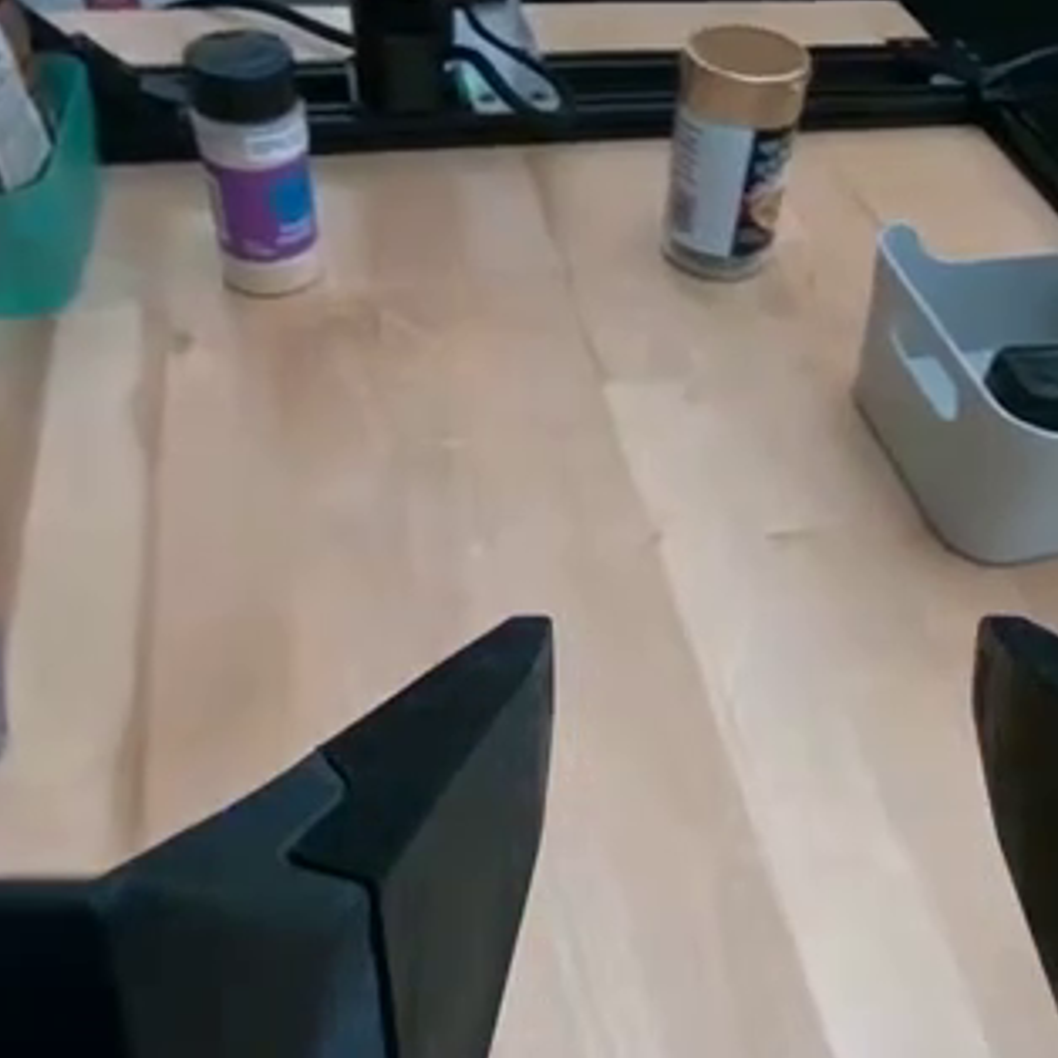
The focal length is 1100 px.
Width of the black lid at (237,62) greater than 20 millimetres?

Yes.

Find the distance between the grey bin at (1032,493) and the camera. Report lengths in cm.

I'd say 41.6 centimetres.

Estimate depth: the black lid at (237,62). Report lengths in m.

It's about 0.446 metres away.

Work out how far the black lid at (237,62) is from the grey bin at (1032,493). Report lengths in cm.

It's about 36.3 centimetres.

